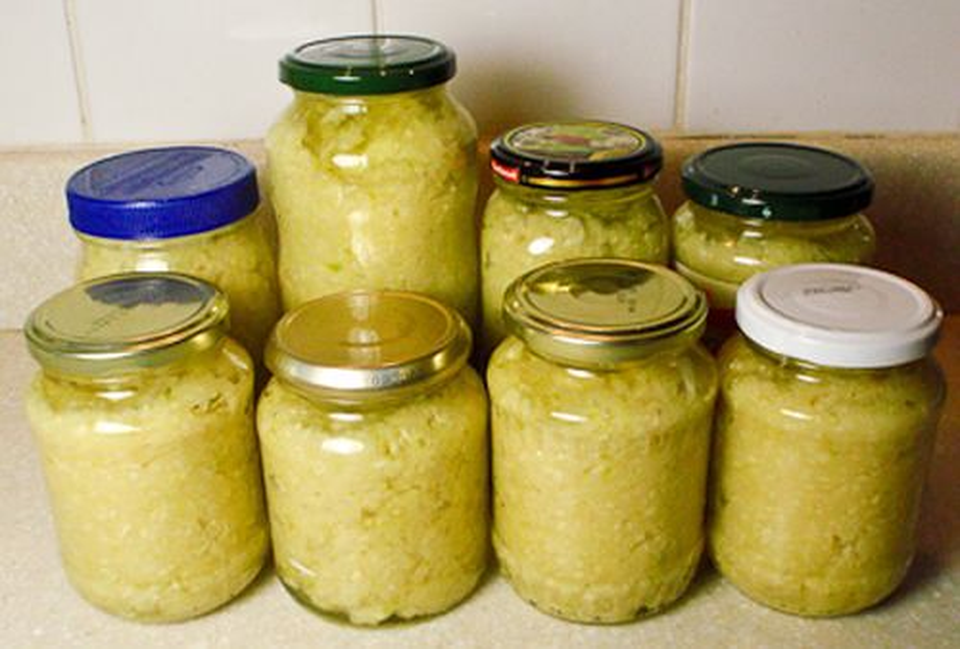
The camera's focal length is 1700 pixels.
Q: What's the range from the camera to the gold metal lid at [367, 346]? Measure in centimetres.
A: 58.9cm
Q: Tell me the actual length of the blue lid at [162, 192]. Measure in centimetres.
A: 7.1cm
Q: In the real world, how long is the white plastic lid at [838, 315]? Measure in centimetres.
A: 6.9cm
